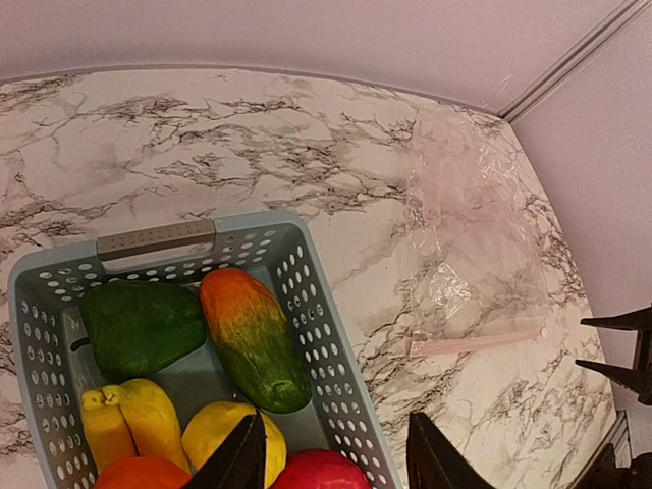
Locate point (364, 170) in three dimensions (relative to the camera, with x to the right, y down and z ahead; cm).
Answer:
(3.9, -9.9, 41.4)

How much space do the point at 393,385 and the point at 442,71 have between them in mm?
519

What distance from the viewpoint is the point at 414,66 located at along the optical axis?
0.512 m

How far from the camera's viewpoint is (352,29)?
1.361ft

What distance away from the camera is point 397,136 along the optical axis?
47.2 cm

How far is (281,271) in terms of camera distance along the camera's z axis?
28.1 centimetres

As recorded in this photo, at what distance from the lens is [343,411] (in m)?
0.235

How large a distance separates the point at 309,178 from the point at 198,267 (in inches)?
6.77

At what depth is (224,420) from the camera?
198mm

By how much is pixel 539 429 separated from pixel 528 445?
0.035 meters

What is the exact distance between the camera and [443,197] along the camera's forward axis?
0.460 metres

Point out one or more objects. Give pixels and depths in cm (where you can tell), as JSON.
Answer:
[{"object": "pepper", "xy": [141, 326], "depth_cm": 19.3}, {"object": "clear zip-top bag", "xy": [471, 234]}, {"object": "bananas", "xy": [127, 418], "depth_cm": 17.5}, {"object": "orange-green fruit", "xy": [252, 337], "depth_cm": 22.5}]

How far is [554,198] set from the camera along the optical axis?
63.9cm

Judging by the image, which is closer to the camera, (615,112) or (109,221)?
(109,221)

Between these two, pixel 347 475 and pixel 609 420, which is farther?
pixel 609 420

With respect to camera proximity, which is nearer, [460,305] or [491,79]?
[460,305]

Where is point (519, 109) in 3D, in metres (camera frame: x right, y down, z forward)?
(0.430, -0.326, 0.668)

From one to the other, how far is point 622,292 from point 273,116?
0.707 m
